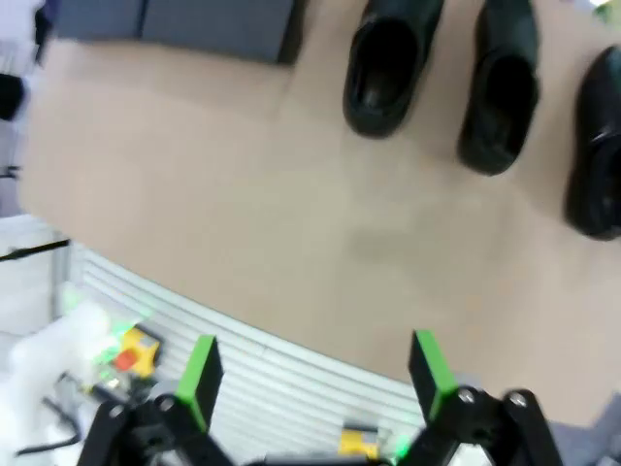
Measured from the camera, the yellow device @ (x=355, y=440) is 0.59 meters away.
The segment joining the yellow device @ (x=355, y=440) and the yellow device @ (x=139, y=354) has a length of 0.46 meters.
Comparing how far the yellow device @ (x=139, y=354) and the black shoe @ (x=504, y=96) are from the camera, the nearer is the black shoe.
